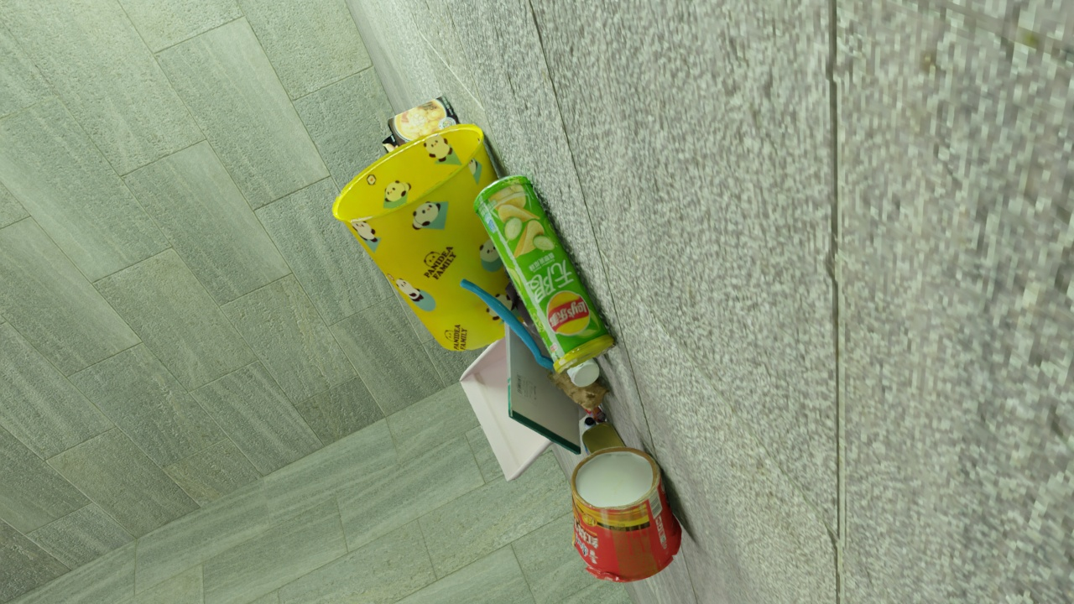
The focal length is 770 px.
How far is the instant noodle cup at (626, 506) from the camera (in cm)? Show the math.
Edges: (626, 446), (626, 582)
Real span across the line of sight: about 16.7 cm
Span in the image = 582 - 446 = 136 px
Distance = focal length * real span / span in the image = 770 * 16.7 / 136 = 94.6 cm
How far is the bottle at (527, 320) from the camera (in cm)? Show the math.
Edges: (506, 289), (601, 376)
Real span across the line of sight: about 16.4 cm
Span in the image = sqrt((601 - 506)^2 + (376 - 289)^2) = 129 px
Distance = focal length * real span / span in the image = 770 * 16.4 / 129 = 97.9 cm
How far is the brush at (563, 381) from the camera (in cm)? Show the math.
Edges: (460, 285), (602, 401)
Real span across the line of sight: about 24.0 cm
Span in the image = sqrt((602 - 460)^2 + (401 - 285)^2) = 183 px
Distance = focal length * real span / span in the image = 770 * 24.0 / 183 = 101.0 cm
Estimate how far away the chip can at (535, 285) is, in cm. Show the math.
Edges: (494, 183), (587, 361)
Real span across the line of sight: about 22.1 cm
Span in the image = sqrt((587 - 494)^2 + (361 - 183)^2) = 201 px
Distance = focal length * real span / span in the image = 770 * 22.1 / 201 = 84.7 cm
